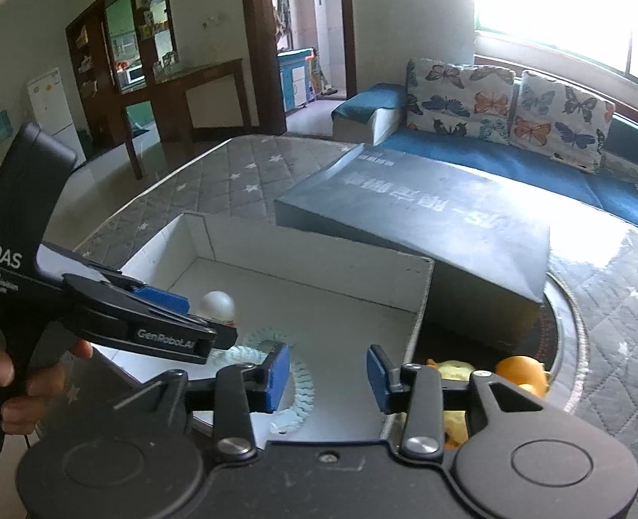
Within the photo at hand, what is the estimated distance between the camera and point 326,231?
1.002ft

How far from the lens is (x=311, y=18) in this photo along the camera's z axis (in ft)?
10.893

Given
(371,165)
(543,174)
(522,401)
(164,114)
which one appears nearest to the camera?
(522,401)

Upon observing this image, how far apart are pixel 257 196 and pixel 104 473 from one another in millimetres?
472

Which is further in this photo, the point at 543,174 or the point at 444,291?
the point at 543,174

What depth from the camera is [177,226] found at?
333 millimetres

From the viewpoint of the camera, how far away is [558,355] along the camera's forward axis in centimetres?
23.5

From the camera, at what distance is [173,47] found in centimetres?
222.4

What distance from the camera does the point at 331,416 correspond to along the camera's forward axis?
8.67 inches

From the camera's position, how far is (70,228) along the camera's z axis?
195.8cm

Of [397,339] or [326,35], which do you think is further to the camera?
[326,35]

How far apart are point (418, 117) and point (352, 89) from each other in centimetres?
65.2

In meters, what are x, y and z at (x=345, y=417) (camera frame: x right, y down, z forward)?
(0.020, 0.118, 0.218)

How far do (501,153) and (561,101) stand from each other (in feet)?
1.827

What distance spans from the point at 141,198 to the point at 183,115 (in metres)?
1.653

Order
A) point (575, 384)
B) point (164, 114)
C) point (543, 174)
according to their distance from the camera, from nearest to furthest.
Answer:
1. point (575, 384)
2. point (543, 174)
3. point (164, 114)

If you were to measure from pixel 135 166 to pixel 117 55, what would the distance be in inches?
105.89

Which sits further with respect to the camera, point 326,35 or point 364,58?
point 326,35

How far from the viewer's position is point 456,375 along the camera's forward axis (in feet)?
0.635

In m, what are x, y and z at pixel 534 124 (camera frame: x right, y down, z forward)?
(1.174, -0.769, 1.347)

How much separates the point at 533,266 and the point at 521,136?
65.20 inches

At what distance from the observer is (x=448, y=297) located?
256 millimetres

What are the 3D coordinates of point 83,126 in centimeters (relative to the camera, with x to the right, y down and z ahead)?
(-329.6, -191.7, 327.3)
